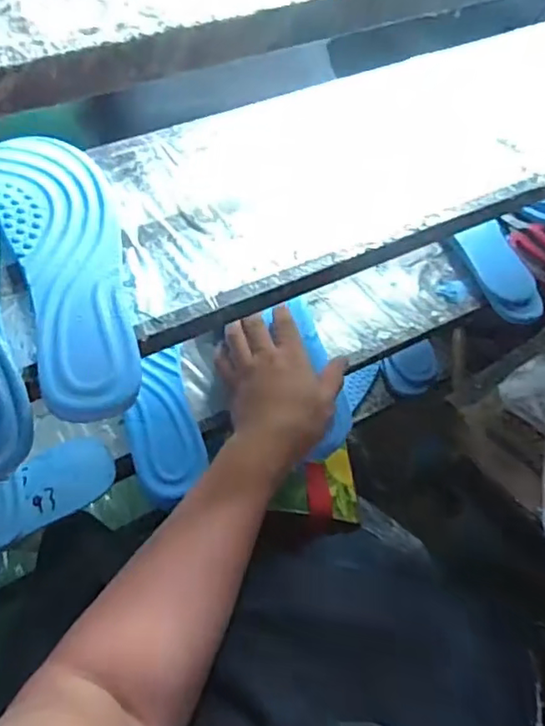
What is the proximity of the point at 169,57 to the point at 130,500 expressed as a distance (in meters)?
0.593

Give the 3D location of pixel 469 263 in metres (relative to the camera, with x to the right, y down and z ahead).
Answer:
(0.222, -0.116, 0.677)

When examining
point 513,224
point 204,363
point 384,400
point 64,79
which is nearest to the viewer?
point 64,79

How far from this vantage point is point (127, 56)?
20.9cm

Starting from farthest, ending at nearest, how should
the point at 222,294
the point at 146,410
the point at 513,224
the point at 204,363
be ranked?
the point at 513,224 → the point at 204,363 → the point at 146,410 → the point at 222,294

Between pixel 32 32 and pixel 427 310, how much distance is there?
0.538m

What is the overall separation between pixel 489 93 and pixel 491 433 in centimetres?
33.3

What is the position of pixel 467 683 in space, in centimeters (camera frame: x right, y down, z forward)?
(15.4, 25.5, 50.0)

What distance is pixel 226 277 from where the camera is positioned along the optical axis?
0.411 meters

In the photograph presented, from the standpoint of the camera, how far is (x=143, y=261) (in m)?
0.412

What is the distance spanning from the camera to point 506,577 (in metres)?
0.597

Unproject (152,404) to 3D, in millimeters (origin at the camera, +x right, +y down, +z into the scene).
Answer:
(-111, 36, 524)

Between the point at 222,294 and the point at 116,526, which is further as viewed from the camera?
the point at 116,526

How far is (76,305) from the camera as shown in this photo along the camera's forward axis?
0.377m

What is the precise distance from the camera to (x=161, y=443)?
1.673 ft

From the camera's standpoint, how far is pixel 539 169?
50.9 cm

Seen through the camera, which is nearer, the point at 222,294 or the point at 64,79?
the point at 64,79

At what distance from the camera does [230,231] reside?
0.435 m

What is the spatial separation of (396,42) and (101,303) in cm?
64.5

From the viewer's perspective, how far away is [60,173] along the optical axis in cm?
43.5

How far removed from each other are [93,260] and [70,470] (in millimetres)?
207

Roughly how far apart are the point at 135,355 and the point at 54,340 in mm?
53

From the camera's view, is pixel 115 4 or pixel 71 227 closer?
pixel 115 4
